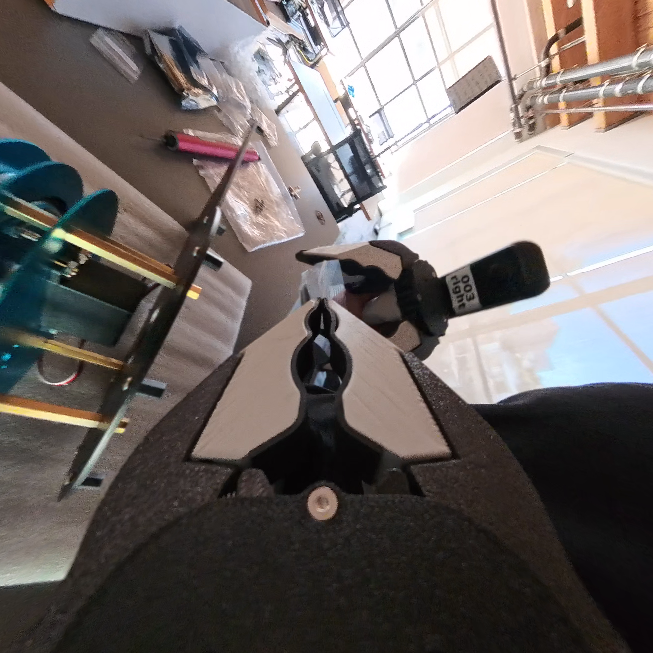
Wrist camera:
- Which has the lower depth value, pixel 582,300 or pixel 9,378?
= pixel 9,378
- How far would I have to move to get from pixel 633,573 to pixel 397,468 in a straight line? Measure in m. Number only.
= 0.20
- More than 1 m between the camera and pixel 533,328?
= yes
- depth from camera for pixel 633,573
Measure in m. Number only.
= 0.15
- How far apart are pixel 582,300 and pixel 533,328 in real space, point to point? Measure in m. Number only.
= 0.33
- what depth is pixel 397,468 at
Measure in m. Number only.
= 0.06
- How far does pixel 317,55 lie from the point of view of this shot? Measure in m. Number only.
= 3.28
